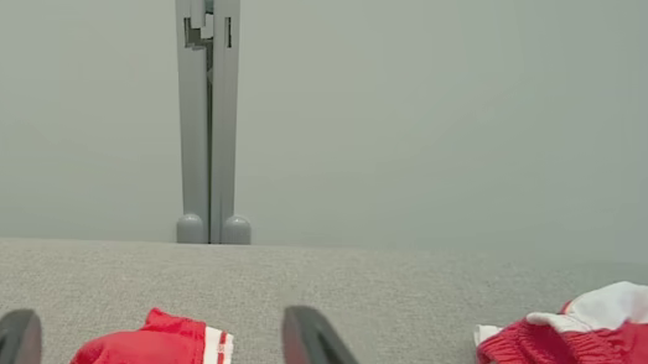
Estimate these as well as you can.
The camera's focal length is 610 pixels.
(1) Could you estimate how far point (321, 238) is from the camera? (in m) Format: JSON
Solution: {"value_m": 0.877}
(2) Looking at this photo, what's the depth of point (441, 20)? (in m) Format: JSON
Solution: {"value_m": 0.794}
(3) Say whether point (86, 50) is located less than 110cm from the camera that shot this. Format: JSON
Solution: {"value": true}
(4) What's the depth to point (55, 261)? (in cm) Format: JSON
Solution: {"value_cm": 45.8}
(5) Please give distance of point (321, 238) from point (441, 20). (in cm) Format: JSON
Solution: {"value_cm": 29.9}
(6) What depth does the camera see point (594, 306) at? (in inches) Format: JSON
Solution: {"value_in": 14.1}
